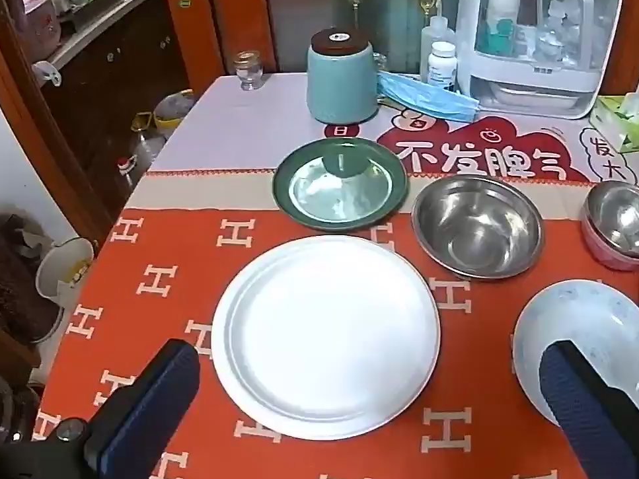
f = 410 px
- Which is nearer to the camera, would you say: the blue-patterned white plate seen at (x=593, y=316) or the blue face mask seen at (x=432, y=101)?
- the blue-patterned white plate
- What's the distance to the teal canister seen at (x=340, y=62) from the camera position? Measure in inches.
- roughly 22.3 inches
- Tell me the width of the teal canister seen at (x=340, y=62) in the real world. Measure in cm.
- roughly 10.7 centimeters
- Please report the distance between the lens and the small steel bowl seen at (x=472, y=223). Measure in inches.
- roughly 19.6 inches
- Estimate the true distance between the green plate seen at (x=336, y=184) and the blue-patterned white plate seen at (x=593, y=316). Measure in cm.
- roughly 37.1 centimeters
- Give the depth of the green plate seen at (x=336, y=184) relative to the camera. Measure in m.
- roughly 0.555 meters
